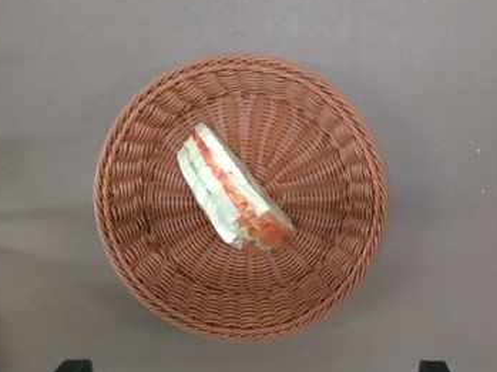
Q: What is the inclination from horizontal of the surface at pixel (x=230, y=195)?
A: about 49°
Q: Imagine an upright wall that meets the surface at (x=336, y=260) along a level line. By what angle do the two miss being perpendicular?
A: about 48°
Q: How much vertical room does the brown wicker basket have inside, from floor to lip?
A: about 45 millimeters
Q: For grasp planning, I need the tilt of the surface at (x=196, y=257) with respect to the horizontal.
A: about 2°
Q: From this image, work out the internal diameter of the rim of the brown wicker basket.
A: about 272 millimeters
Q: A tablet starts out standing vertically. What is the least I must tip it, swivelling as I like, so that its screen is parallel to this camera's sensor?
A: about 80°
